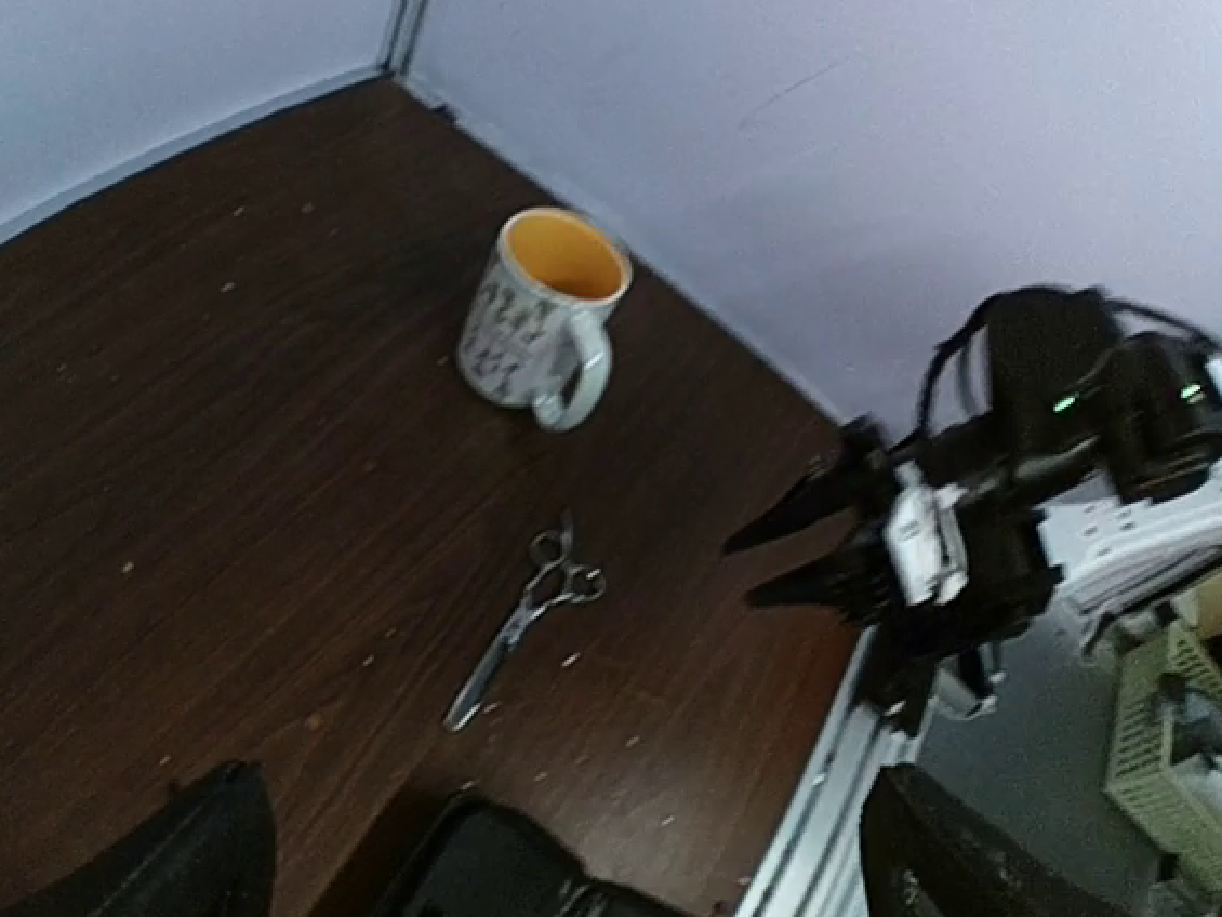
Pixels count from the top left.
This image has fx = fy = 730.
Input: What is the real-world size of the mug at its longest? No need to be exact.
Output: 140 millimetres
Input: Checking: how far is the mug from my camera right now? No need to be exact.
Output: 494 millimetres
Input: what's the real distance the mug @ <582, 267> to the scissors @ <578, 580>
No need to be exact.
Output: 213 millimetres
